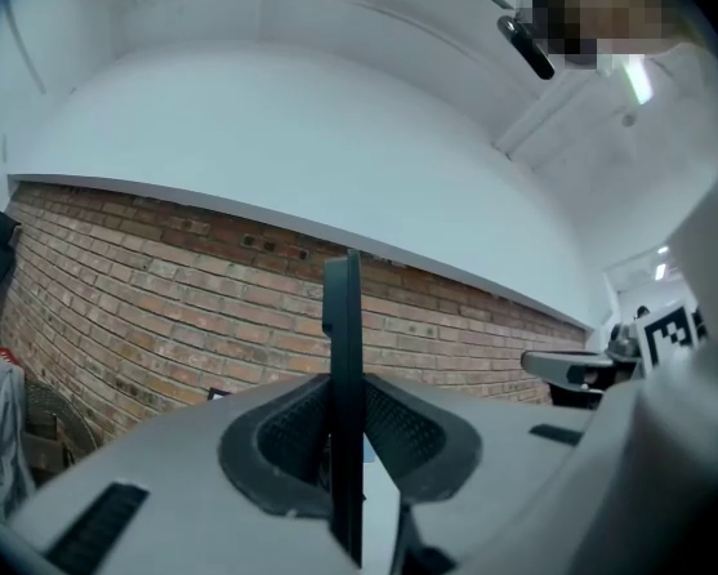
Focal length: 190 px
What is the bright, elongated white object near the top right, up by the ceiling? It is a ceiling light that is switched on.
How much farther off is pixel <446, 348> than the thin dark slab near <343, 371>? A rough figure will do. about 64 centimeters
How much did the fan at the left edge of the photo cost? Can't tell from the photo.
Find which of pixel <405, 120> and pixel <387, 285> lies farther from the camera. pixel <405, 120>
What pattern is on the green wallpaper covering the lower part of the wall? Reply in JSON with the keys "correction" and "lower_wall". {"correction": "There is no green wallpaper on the lower part of the wall.", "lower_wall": "exposed reddish-brown and tan brick"}
